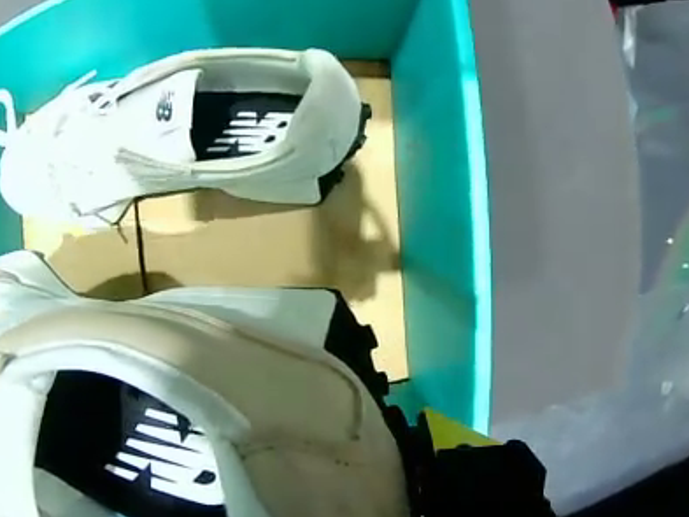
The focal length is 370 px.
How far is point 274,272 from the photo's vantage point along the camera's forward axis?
0.283 meters

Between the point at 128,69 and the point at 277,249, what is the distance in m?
0.194

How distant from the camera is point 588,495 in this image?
1326 mm

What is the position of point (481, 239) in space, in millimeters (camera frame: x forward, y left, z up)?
(158, -61, 9)

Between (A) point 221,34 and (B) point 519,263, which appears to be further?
(B) point 519,263

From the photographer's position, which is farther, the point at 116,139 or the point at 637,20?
the point at 637,20

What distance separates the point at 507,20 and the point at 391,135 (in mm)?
178

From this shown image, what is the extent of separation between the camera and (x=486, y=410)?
0.547 feet

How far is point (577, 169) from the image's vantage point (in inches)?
11.98

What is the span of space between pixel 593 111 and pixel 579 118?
2.5 centimetres

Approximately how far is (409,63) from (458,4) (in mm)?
80

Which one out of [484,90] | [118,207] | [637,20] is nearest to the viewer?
[118,207]

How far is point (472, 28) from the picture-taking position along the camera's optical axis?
280 millimetres

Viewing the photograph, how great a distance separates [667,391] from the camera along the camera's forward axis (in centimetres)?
132.0

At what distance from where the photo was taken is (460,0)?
0.144m

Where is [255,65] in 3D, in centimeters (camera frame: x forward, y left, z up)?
(18.8, 5.5, 10.9)

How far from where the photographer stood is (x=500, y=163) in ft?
0.973
